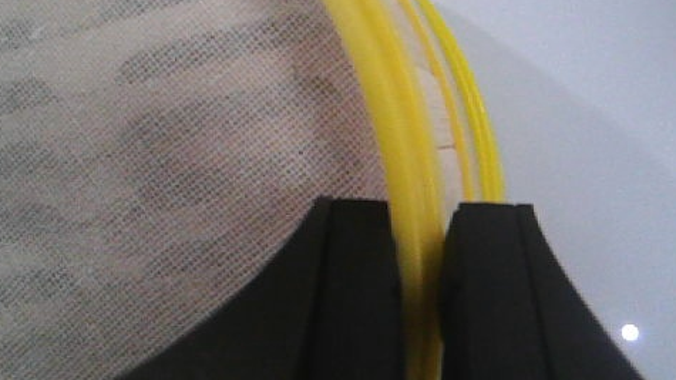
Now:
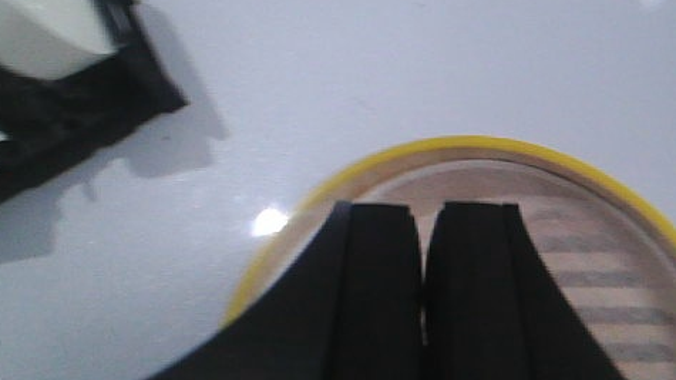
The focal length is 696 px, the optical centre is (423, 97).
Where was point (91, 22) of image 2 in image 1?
out of view
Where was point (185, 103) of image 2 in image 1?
out of view
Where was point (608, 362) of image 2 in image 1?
on the gripper
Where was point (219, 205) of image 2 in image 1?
out of view
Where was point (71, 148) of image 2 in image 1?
out of view
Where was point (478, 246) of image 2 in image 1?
on the gripper
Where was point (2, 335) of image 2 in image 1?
out of view
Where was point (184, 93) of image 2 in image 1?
out of view
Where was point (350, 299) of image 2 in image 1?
on the gripper
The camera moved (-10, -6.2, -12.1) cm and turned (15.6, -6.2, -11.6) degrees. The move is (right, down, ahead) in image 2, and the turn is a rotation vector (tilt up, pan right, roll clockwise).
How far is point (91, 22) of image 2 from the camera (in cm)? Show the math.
In image 1: out of view, so can't triangulate
Depth by eye ≈ 43.9 cm
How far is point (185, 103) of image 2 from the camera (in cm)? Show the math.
In image 1: out of view, so can't triangulate
Depth by eye ≈ 49.9 cm
